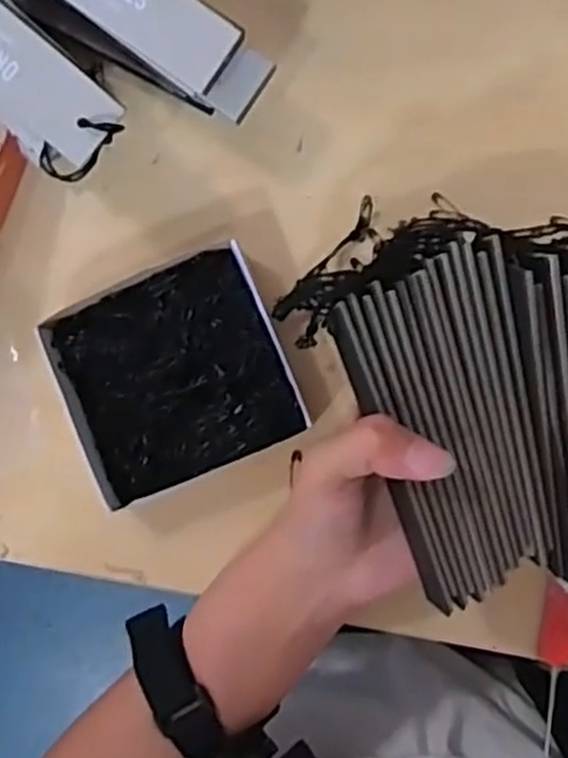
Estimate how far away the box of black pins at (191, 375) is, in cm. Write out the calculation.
Endpoints: (70, 416), (275, 331)
True size ≈ 10.7 cm
Size in the image = √((275 - 70)² + (416 - 331)²) = 222 px
Focal length ≈ 770 px
Depth = focal length · true size / size in the image = 770 · 10.7 / 222 = 37.1 cm
